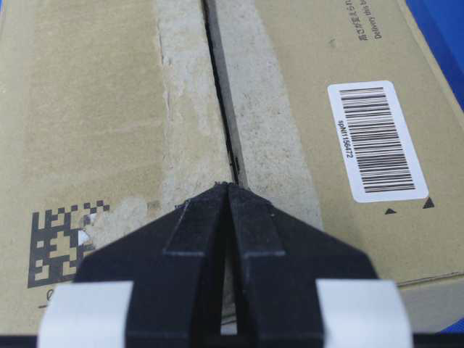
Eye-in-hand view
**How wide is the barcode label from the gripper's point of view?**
2.7 centimeters

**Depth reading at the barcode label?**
18.3 centimeters

